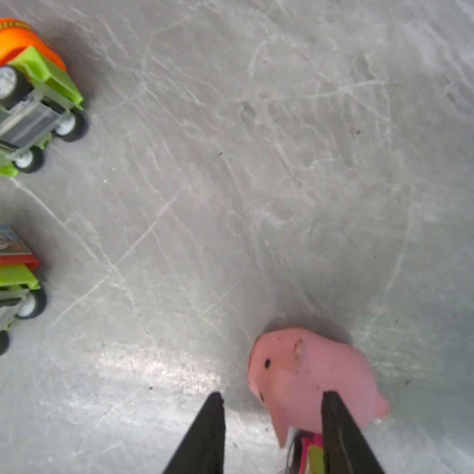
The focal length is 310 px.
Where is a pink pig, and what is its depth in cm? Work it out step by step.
Pixel: (300, 364)
Edge pixels: (255, 394), (370, 366)
Size in the image = sqrt((370 - 255)**2 + (394 - 366)**2) = 118 px
True size ~ 4.3 cm
Depth = focal length * true size / size in the image = 310 * 4.3 / 118 = 11.3 cm
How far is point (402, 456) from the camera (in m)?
0.13
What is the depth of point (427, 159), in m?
0.13
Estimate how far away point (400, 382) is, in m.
0.13
